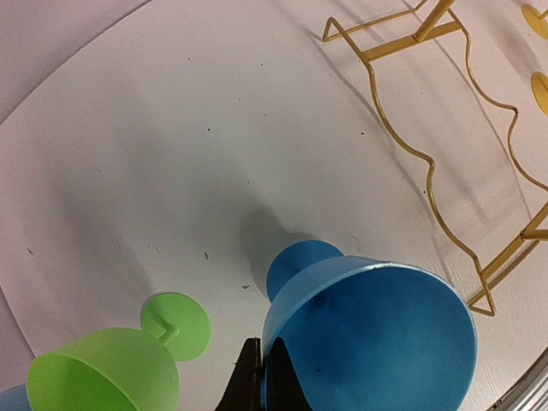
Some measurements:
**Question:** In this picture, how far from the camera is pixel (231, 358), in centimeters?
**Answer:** About 26.1 cm.

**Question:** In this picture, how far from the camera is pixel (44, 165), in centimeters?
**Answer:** About 28.2 cm.

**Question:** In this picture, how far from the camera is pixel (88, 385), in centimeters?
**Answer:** About 13.7 cm.

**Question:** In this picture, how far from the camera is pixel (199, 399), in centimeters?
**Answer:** About 25.7 cm.

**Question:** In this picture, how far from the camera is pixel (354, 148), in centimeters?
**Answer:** About 27.4 cm.

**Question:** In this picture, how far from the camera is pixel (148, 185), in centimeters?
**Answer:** About 27.6 cm.

